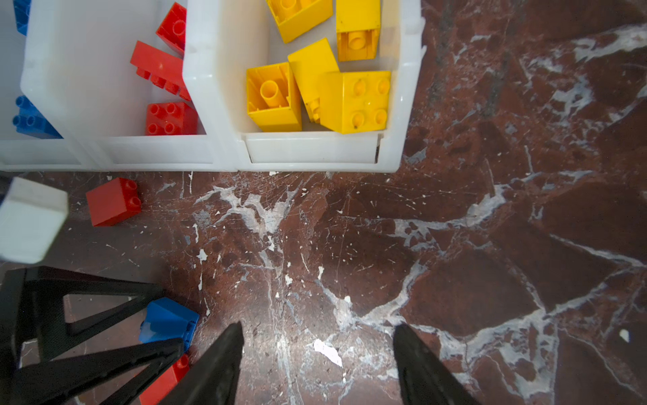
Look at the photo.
Quick one: depth of the yellow lego @ (273, 91)?
around 0.168m
Is the yellow lego @ (273, 91) to your left, gripper-wise? (yes/no)
yes
Along the tool's pointing axis, how far past the tip is the blue lego @ (172, 321)?
around 0.069m
In order to align with the blue lego @ (172, 321), should the arm translate left or right?
left
what move, relative to the hand itself, reaches the yellow brick @ (353, 108)
0.025m to the right, 0.073m up, 0.084m forward
If the gripper moves 0.3m in the direction it points, is it still short of the red lego @ (113, 201), or not? (yes/no)
no
